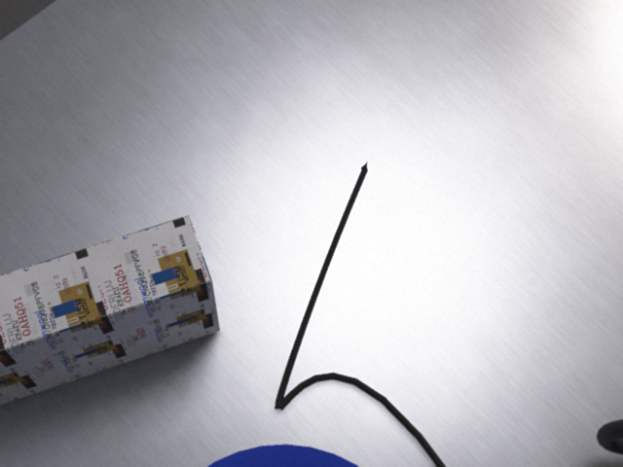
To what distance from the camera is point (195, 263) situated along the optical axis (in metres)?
0.57

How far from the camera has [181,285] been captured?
22.17 inches

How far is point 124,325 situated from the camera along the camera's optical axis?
1.901ft

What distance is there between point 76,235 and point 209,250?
8.4cm

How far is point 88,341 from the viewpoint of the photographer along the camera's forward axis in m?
0.58

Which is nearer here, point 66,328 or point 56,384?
point 66,328

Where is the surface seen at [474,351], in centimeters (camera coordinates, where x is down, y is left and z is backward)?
(7.2, -9.9, -65.6)

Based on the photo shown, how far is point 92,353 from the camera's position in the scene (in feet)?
1.99

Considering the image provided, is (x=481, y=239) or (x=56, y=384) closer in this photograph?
(x=56, y=384)

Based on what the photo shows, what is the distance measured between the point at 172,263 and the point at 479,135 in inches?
9.65

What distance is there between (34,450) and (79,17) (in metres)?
0.29

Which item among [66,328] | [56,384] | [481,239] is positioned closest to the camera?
[66,328]

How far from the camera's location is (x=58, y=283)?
22.09 inches

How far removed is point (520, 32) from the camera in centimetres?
73.8

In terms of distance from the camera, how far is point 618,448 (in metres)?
0.61

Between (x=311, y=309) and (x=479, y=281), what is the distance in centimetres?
10.8

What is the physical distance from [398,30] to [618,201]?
18.7 centimetres

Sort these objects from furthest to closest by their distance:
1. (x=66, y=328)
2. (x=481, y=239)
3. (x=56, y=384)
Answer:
(x=481, y=239) → (x=56, y=384) → (x=66, y=328)

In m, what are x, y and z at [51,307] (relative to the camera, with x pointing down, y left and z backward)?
(0.039, 0.135, -0.556)

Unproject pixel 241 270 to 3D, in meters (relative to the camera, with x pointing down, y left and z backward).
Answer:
(0.023, 0.043, -0.669)

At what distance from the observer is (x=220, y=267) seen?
0.67m

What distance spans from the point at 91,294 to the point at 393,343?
194mm
